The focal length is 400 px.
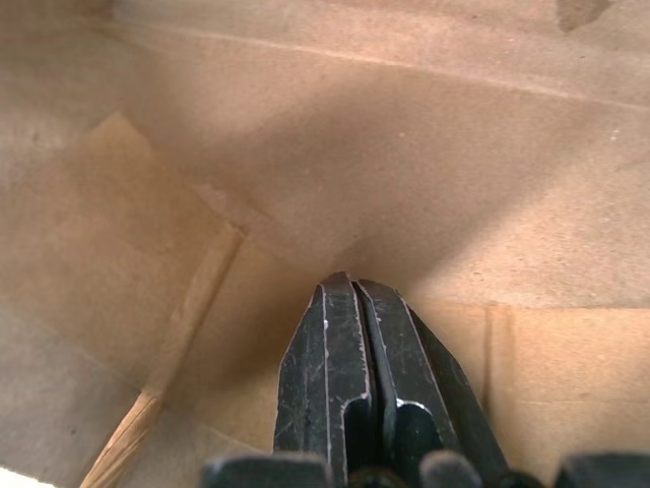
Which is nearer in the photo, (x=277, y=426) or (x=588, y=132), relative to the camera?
(x=277, y=426)

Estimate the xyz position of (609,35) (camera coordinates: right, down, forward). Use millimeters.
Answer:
(62, -45, 86)

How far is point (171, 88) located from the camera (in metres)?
0.10

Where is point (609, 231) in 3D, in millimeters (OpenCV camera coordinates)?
(66, -3, 92)

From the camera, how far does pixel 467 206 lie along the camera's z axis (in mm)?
97

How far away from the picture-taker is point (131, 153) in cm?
9.8

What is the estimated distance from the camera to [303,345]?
0.233ft

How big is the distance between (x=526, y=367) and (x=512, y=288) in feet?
0.06

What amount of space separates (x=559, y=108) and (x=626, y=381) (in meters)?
0.06

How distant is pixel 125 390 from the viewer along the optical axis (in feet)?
0.28

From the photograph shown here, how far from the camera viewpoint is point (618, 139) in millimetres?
90

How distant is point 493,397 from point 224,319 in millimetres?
65

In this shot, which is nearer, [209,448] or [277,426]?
[277,426]

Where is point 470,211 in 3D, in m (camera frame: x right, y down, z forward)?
(0.036, -0.008, 0.097)

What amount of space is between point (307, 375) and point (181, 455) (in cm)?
4.4

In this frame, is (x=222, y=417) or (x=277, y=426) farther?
(x=222, y=417)

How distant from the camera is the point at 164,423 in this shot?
0.291ft

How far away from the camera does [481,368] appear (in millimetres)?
95

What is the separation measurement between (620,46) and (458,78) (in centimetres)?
3.4

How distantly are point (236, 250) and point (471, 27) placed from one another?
0.08 m

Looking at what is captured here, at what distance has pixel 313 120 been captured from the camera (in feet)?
0.33
